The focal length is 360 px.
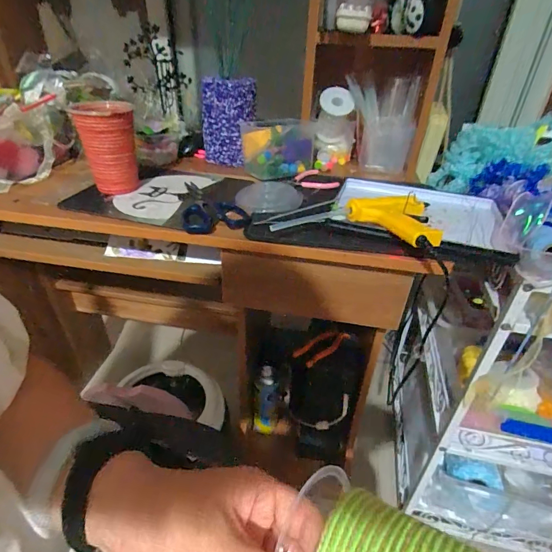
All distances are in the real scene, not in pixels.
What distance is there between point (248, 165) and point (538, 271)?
48.7 centimetres

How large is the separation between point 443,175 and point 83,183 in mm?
667

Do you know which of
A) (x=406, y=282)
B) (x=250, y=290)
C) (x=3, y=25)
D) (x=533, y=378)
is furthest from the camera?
(x=3, y=25)

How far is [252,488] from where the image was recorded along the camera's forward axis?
0.704ft

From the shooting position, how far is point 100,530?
0.696ft

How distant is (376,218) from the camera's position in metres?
0.469

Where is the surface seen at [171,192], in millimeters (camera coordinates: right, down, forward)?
(-168, -134, 581)

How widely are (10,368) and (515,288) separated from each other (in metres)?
0.523

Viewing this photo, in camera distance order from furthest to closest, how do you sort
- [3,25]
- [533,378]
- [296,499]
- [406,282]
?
[3,25], [533,378], [406,282], [296,499]

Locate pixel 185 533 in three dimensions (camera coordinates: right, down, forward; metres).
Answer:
(-0.048, 0.135, 0.189)

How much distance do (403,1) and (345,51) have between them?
0.122 m

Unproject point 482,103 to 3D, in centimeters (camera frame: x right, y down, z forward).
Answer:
(63.7, -53.3, 111.4)

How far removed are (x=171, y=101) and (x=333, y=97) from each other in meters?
0.362

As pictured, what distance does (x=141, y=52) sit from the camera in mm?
748

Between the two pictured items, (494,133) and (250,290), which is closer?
(250,290)

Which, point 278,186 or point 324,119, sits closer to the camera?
point 278,186

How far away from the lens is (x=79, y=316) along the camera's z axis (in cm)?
104.5

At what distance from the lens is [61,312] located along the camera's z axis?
1013 mm

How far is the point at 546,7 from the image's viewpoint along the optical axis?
0.899 m

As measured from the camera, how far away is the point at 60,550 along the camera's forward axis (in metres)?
0.260

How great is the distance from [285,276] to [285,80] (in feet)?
1.488

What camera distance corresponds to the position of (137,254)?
1.990 ft
